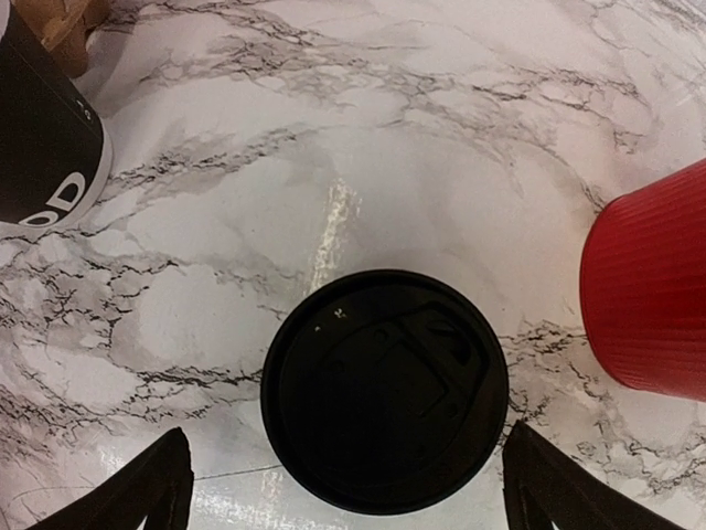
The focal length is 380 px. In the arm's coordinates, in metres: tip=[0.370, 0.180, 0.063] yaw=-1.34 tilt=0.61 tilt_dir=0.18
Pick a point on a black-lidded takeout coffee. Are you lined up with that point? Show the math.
Black-lidded takeout coffee: at (384, 392)
Where the gripper would land, going straight down: (345, 433)
Offset right in the picture: about 0.013 m
Offset up in the picture: about 0.012 m
Picture right, in the arm's axes = (cos(yaw), sin(yaw)) = (cos(-1.34), sin(-1.34)) = (0.229, -0.973)
Picture up, in the arm's axes = (-sin(yaw), cos(yaw)) = (0.973, 0.229)
Move = offset right * picture right + offset up * picture up = 0.013 * (0.229, -0.973) + 0.012 * (0.973, 0.229) = (0.015, -0.010) m
Target = tip + move = (0.370, 0.180) + (0.015, -0.010) = (0.385, 0.170) m
Distance to move = sqrt(0.015^2 + (-0.010)^2) = 0.018 m
Lined up (within 0.02 m)? 0.018 < 0.02, so yes
